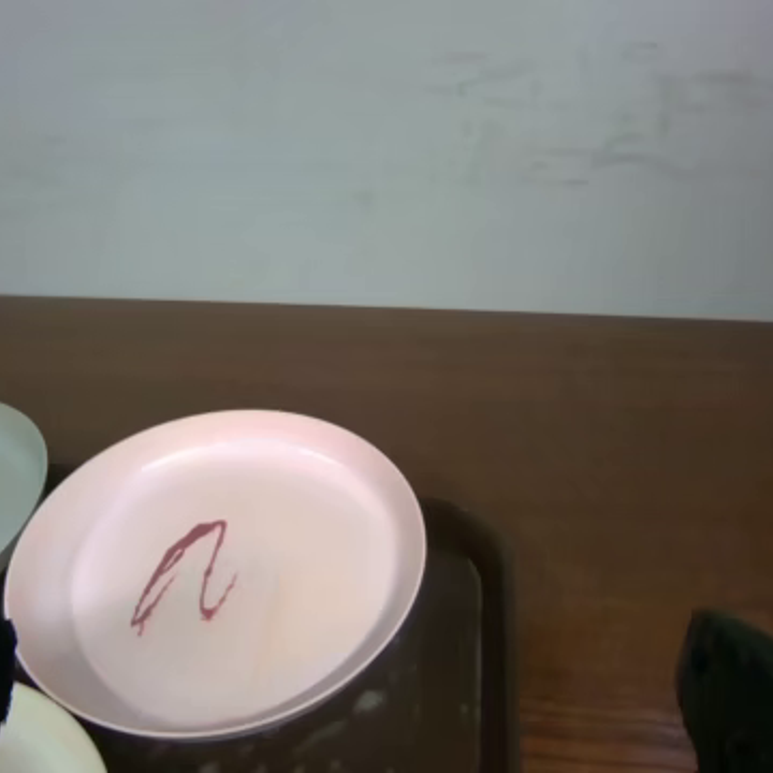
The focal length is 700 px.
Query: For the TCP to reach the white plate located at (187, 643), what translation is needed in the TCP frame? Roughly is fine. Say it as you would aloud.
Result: Seven centimetres left, fifteen centimetres down and fifteen centimetres forward.
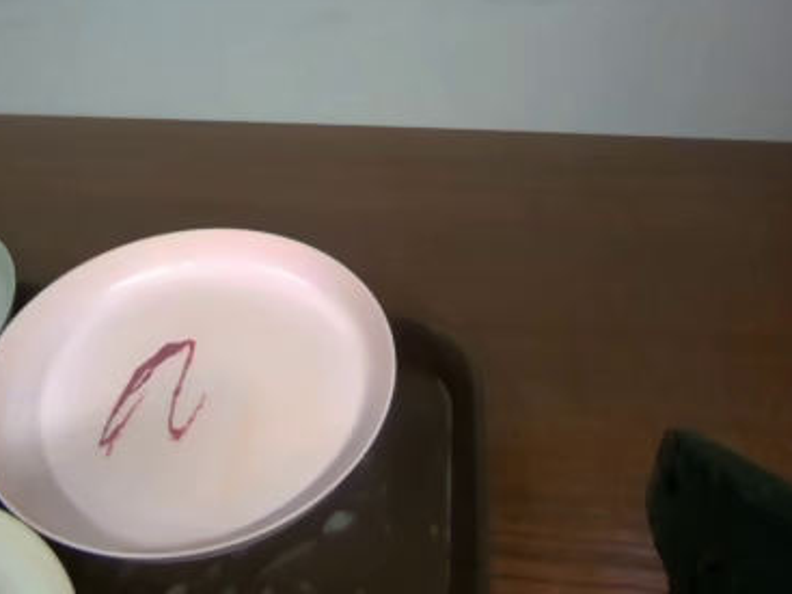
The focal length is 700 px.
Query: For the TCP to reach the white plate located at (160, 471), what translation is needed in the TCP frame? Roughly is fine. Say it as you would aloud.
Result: Six centimetres left, fifteen centimetres down and fifteen centimetres forward.
